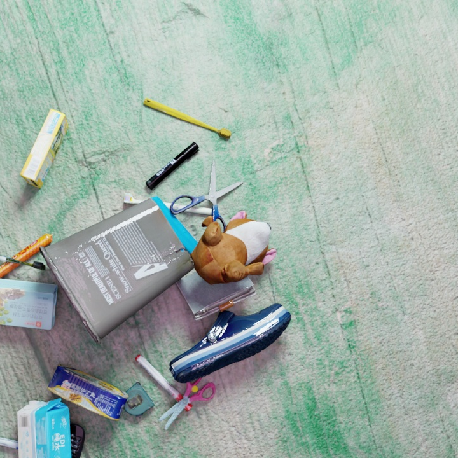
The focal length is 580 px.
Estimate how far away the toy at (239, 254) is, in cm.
108.8
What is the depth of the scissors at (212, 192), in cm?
116.1
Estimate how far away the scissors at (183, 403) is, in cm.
112.3
